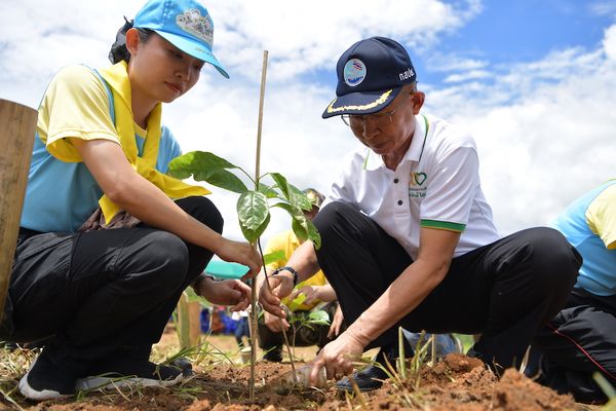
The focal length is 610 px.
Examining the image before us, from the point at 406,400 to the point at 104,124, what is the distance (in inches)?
50.0

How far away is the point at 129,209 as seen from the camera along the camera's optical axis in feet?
6.54

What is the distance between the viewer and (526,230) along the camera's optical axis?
2.21 meters

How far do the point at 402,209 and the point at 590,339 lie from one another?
1003 millimetres

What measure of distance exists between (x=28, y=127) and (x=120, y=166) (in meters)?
0.30

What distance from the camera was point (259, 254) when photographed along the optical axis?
2006 millimetres

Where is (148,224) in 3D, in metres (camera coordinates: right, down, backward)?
(-0.54, 0.06, -2.09)

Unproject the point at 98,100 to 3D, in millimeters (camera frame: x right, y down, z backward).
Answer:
(-701, -352, -2049)

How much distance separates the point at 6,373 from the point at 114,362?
561 mm

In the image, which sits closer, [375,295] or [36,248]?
[36,248]

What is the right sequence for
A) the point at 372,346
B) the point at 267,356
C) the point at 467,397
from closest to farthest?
the point at 467,397, the point at 372,346, the point at 267,356

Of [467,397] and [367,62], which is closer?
[467,397]

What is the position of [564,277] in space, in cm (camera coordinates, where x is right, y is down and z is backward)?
(88, 25, -211)

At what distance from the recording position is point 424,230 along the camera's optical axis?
2137 mm

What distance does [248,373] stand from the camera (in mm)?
2656

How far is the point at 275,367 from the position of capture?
2918 mm

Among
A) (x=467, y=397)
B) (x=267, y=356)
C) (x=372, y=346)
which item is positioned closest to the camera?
(x=467, y=397)

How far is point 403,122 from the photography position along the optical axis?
224cm

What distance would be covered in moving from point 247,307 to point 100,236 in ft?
2.97

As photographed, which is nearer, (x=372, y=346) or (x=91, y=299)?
(x=91, y=299)

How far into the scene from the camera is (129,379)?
2076mm

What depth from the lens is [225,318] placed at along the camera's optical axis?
1231 cm

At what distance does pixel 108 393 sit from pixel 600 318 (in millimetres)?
2000
